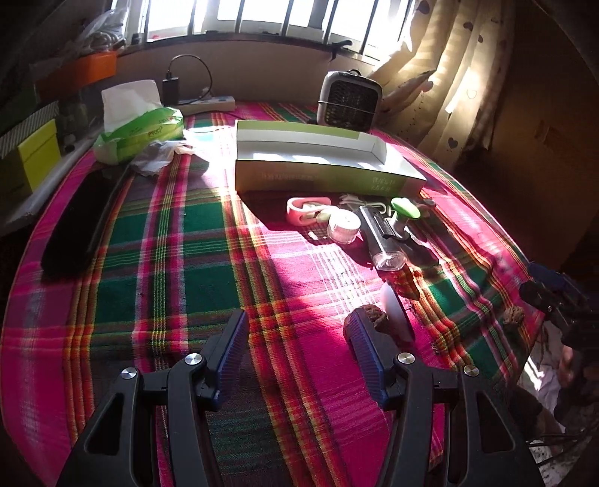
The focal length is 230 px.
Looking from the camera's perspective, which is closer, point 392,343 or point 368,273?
point 392,343

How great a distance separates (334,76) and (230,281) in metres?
0.406

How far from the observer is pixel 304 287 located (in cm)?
16.4

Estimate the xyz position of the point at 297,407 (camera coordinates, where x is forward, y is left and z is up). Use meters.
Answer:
(0.108, 0.001, -0.084)

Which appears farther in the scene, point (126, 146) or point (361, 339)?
point (126, 146)

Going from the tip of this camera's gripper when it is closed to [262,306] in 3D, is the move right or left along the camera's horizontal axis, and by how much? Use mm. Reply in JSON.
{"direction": "left", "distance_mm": 24}

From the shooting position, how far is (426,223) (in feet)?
0.841

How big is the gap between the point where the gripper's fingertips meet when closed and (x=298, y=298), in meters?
0.027

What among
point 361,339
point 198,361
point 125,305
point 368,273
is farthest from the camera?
point 368,273

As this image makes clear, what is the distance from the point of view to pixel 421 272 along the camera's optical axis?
192 millimetres

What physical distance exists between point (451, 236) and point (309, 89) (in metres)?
0.632

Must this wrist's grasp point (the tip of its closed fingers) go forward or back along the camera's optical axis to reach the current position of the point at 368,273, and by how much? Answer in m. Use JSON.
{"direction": "forward", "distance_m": 0.052}

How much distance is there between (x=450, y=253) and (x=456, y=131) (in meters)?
0.873

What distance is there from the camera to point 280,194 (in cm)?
23.3

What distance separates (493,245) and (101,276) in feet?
1.573

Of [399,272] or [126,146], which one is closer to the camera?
[399,272]

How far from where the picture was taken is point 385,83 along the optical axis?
0.562m

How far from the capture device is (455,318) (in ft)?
0.534

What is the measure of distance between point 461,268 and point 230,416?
10.11 inches

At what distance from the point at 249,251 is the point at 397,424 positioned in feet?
0.503

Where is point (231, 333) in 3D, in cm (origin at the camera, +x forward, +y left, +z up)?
(9.2, 2.9, -3.4)

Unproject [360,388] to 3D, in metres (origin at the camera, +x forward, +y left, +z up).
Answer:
(0.120, -0.037, -0.081)

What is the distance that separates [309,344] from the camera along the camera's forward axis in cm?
13.6

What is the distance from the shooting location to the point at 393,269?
0.611ft

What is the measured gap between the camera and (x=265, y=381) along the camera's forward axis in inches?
4.54

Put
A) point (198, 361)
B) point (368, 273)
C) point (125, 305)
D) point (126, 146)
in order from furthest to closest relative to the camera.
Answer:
point (126, 146) → point (368, 273) → point (125, 305) → point (198, 361)

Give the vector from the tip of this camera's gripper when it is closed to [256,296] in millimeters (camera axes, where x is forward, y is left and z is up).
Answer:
(22, 29, 7)
